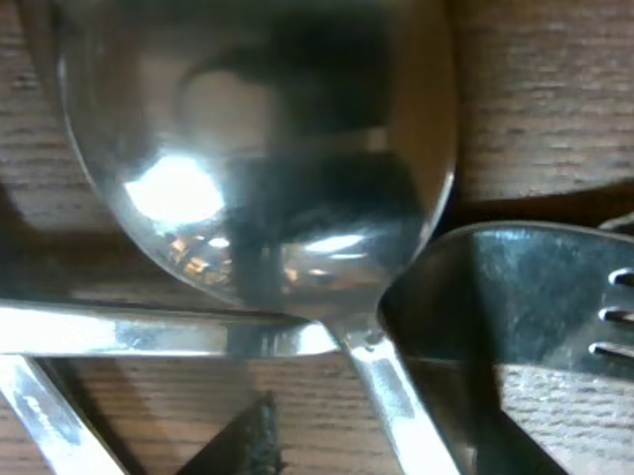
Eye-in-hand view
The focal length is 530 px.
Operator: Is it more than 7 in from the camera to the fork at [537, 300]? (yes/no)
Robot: No
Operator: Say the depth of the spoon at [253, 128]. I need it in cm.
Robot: Around 5.9 cm.
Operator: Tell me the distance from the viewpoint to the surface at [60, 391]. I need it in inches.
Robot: About 3.8 in.
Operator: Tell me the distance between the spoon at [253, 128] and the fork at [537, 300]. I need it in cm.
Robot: About 4.9 cm.
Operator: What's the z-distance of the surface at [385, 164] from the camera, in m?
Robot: Depth: 0.061 m.
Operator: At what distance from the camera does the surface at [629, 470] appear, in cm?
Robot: I'd estimate 9.8 cm.
